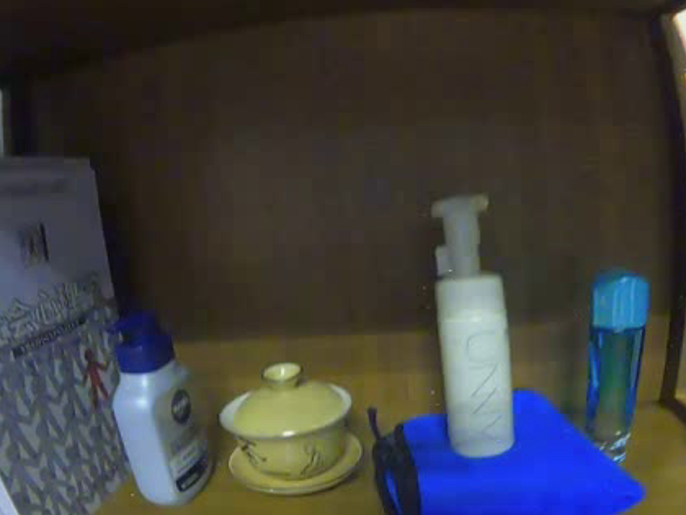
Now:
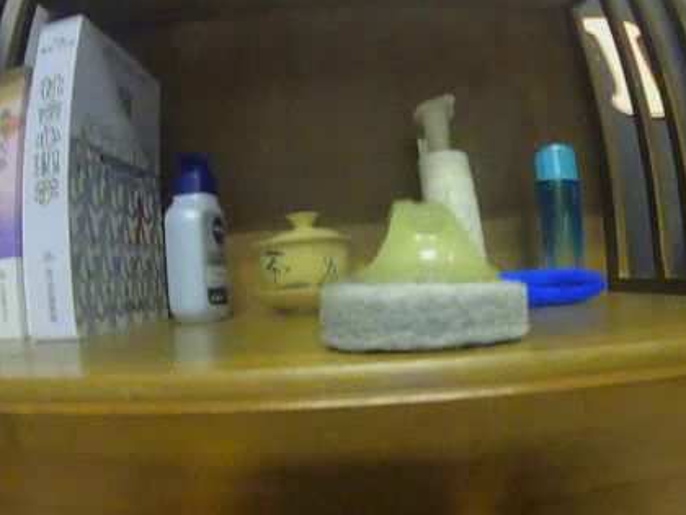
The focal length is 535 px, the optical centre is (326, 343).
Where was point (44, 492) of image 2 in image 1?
out of view
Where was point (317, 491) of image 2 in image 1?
out of view
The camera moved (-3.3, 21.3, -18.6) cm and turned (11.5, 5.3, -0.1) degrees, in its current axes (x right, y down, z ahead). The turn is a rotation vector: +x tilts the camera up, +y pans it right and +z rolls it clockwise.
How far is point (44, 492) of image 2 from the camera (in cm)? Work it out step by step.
Match in image 1: out of view, so can't triangulate
Depth by eye ≈ 14.3 cm
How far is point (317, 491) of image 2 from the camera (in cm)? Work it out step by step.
Match in image 1: out of view, so can't triangulate
Depth by eye ≈ 14.0 cm
